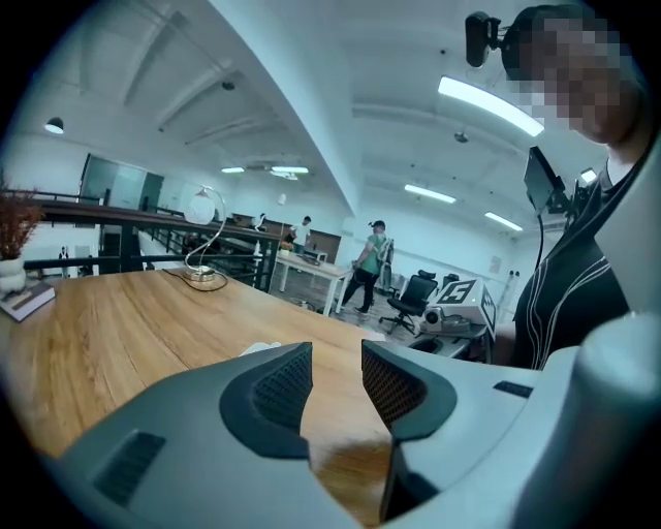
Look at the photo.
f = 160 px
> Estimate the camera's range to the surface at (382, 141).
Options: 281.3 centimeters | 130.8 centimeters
281.3 centimeters
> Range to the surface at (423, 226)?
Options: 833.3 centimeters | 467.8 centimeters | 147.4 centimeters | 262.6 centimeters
467.8 centimeters
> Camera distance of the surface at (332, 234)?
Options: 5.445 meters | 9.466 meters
5.445 meters
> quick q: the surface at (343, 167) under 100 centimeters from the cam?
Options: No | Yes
No
